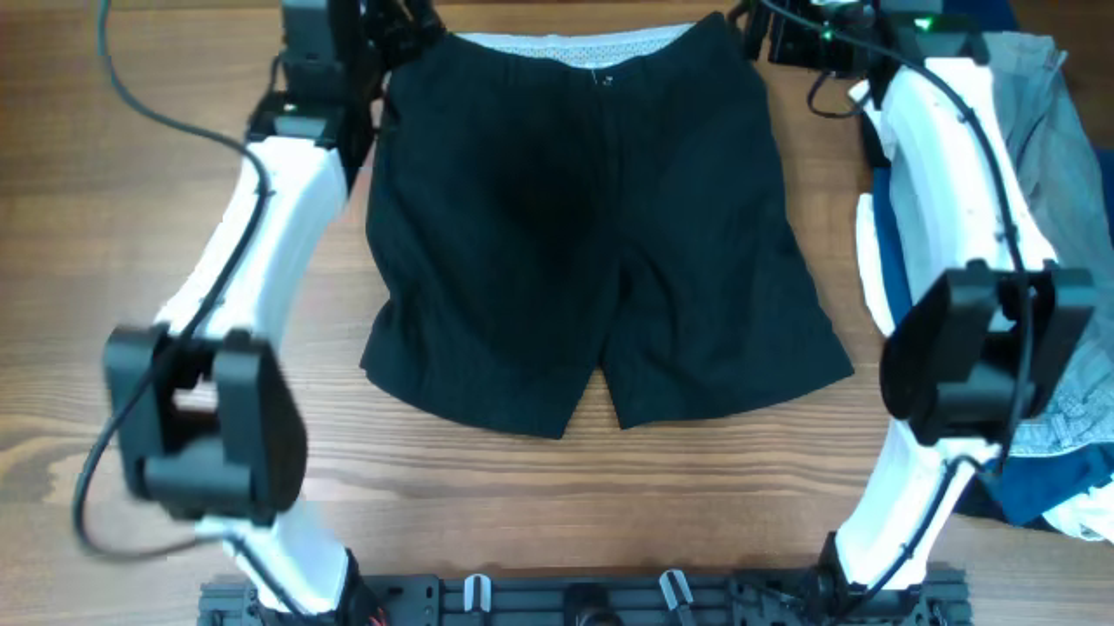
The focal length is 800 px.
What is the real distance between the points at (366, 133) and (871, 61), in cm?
38.9
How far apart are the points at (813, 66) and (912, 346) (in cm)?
35.0
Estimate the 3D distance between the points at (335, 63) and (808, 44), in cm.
42.2
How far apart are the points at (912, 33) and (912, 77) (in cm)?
4.1
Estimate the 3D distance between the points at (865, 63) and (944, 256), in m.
0.175
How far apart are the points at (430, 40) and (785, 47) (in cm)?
33.2
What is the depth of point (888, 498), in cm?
60.9
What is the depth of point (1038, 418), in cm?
52.7
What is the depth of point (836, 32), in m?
0.691
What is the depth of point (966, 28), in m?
0.581
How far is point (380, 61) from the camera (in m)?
0.695
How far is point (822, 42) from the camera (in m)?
0.709
